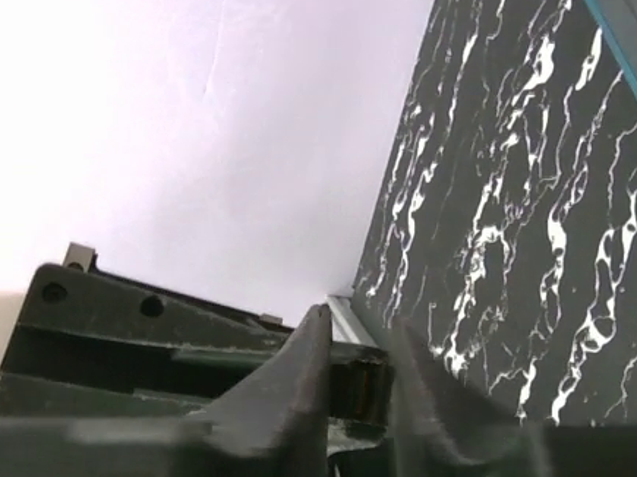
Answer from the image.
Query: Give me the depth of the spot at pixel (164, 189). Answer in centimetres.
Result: 69.4 cm
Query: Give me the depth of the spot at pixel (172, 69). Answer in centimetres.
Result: 65.3 cm
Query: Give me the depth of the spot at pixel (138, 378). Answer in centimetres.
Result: 19.8 cm
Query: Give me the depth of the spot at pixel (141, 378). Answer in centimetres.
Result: 19.8 cm
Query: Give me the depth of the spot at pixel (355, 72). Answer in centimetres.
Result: 70.1 cm
